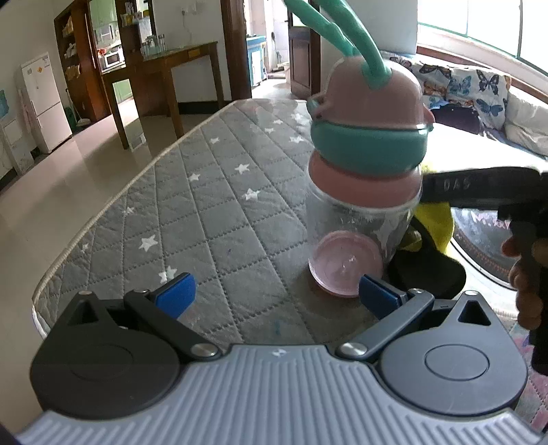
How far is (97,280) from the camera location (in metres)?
0.259

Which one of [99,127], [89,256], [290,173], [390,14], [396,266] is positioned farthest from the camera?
[99,127]

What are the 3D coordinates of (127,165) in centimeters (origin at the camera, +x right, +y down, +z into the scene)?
(-141.8, -46.8, 205.3)

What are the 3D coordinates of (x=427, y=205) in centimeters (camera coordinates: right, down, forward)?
(14.8, -1.0, 22.3)

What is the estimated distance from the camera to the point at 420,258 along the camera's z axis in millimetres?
228

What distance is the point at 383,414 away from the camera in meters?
0.036

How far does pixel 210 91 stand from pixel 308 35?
121.9cm

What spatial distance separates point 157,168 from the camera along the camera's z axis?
442 mm

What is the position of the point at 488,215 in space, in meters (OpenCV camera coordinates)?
(0.334, -0.001, 0.306)

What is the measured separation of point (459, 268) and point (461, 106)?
1413 mm

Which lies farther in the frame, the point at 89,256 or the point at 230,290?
the point at 89,256

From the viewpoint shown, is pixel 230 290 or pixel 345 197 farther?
pixel 230 290

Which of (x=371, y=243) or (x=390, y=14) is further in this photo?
(x=390, y=14)

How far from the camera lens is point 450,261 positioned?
0.201m

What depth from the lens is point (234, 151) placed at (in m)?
0.462

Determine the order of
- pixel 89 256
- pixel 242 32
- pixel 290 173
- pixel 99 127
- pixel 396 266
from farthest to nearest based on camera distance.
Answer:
pixel 99 127, pixel 242 32, pixel 290 173, pixel 89 256, pixel 396 266

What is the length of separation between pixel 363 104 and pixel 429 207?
15.4cm

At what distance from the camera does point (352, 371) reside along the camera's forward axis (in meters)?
0.052

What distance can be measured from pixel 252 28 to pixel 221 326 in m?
4.805

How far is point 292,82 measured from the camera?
9.951 feet

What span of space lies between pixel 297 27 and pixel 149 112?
219.5 cm

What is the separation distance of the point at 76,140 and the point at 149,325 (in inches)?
175.21

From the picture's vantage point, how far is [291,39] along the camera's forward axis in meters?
2.578
